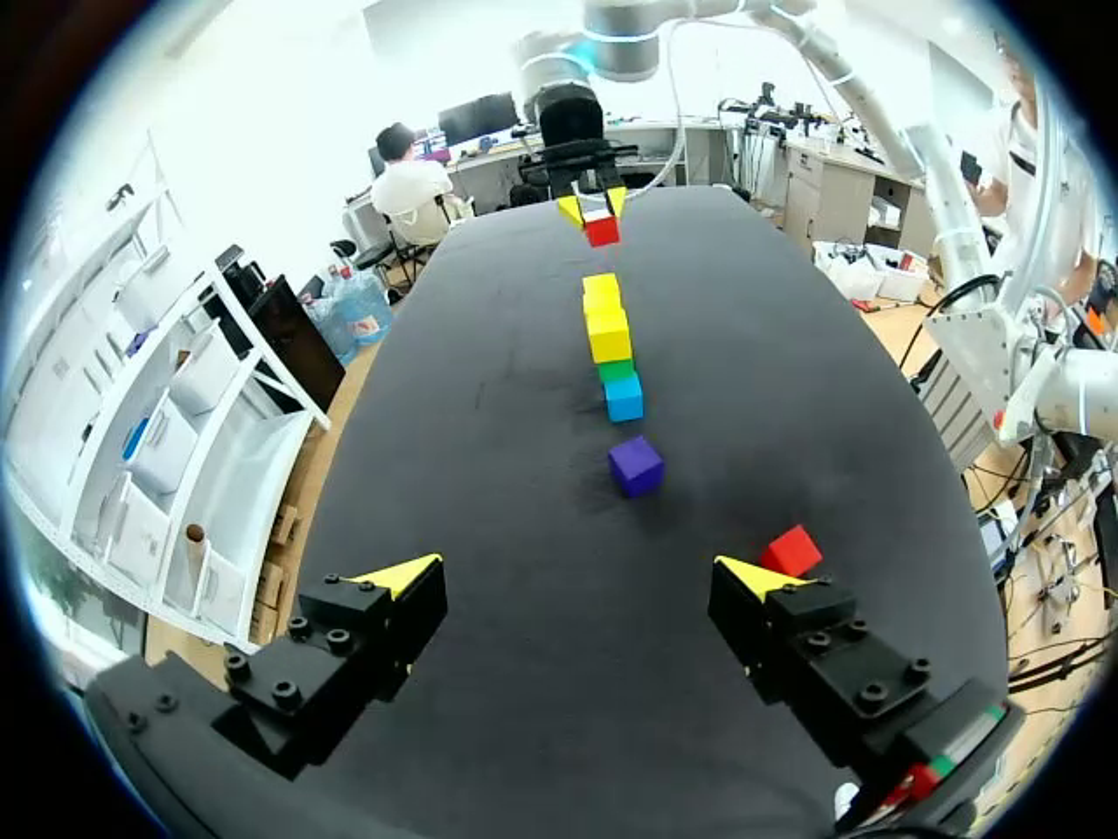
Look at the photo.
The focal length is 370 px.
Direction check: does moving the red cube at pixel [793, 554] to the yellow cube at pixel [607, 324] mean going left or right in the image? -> left
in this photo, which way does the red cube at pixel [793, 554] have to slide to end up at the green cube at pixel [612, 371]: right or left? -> left
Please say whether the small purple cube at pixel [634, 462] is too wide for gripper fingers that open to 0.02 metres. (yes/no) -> yes
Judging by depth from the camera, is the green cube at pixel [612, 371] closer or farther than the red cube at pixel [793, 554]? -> farther
